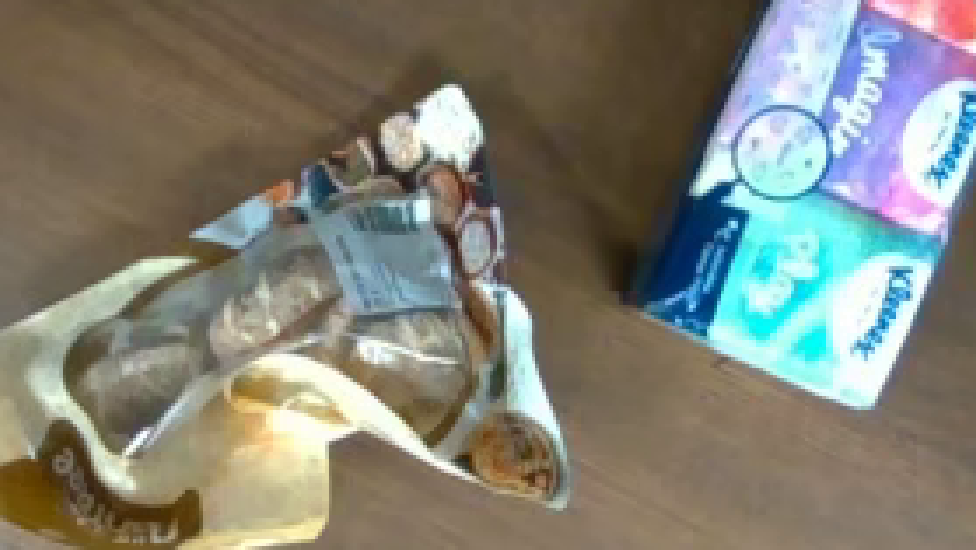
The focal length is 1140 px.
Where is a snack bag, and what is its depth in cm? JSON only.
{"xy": [134, 422], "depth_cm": 35.7}
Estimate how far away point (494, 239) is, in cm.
35.9
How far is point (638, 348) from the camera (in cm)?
38.7
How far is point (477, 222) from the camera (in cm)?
36.5
